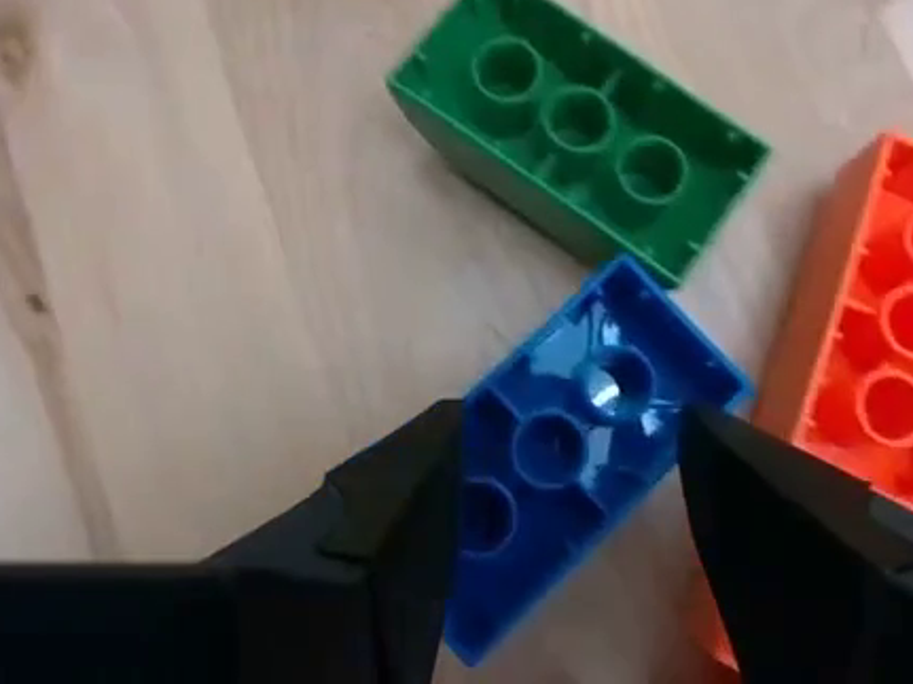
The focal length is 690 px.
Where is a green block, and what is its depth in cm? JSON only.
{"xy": [577, 123], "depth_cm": 12.1}
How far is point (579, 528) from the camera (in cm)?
10.9
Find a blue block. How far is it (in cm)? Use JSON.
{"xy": [589, 399], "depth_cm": 11.1}
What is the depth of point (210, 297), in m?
0.14
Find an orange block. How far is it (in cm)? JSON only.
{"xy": [905, 325], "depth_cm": 12.1}
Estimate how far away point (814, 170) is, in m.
0.15
